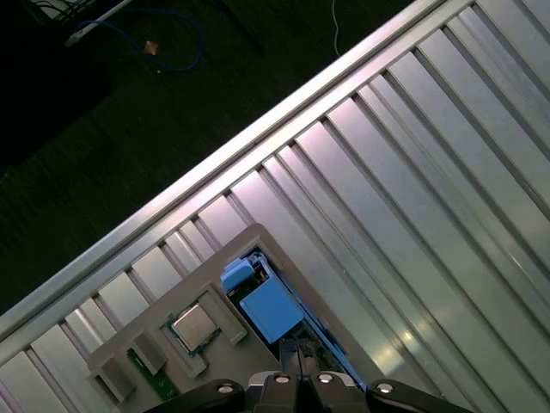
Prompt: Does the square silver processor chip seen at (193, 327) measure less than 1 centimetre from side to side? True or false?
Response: false

